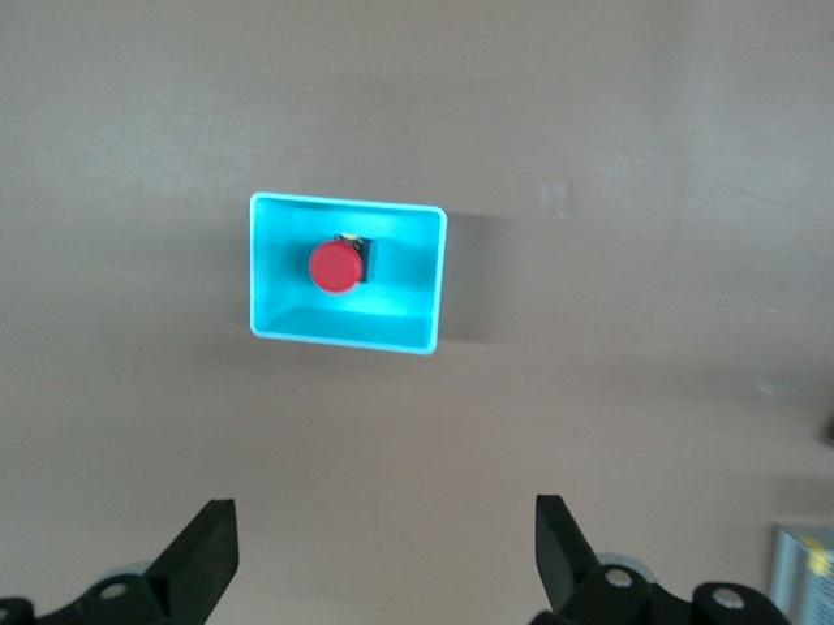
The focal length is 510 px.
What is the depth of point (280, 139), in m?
0.42
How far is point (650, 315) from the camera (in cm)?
42.4
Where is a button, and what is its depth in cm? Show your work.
Location: (335, 266)
Edge pixels: (309, 264), (366, 264)
Size in pixels = 366 - 309 = 57 px
Actual size ≈ 4.1 cm
Distance from the camera = focal length · actual size / size in pixels = 510 · 4.1 / 57 = 36.7 cm
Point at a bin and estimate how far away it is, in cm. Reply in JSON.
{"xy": [345, 335], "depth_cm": 39.6}
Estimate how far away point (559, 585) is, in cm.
12.3
